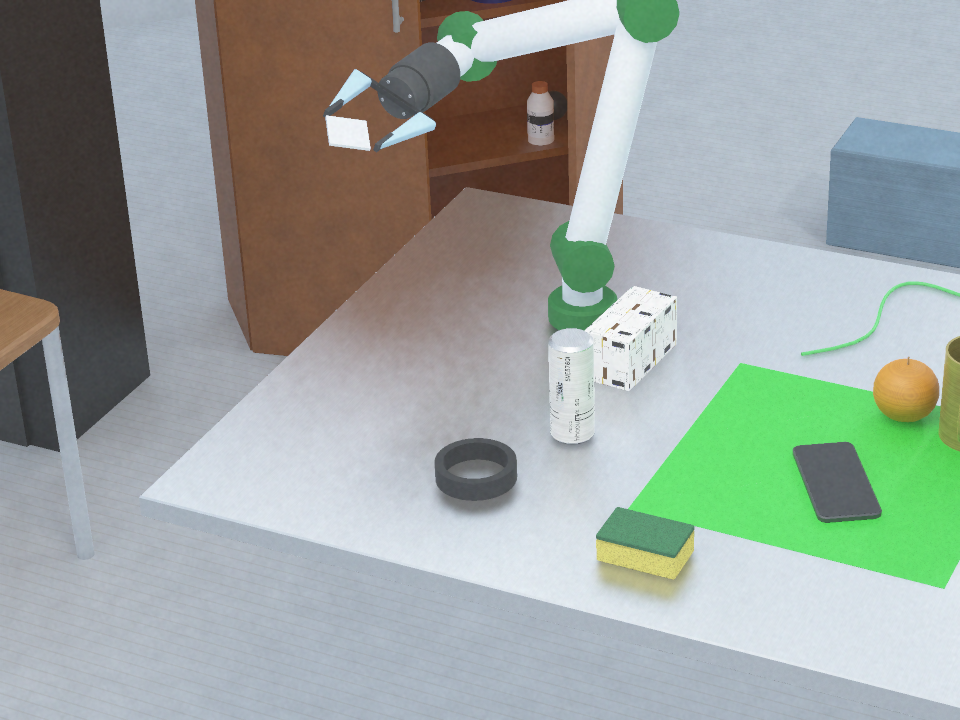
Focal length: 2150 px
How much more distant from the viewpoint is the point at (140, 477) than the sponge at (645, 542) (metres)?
1.38
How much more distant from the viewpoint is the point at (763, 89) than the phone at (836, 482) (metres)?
2.57
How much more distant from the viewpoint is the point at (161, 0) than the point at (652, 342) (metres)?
2.83
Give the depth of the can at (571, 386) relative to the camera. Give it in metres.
2.51
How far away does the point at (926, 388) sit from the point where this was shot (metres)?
2.53
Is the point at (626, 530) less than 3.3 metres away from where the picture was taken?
Yes
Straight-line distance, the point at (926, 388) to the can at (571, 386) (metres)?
0.42
